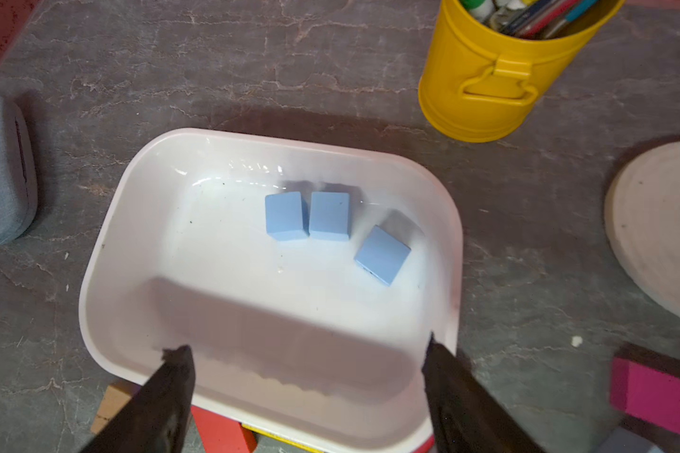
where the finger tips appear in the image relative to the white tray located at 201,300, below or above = below
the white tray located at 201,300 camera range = 26.8 cm
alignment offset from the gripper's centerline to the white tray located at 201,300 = left: 8.9 cm, down: 11.2 cm
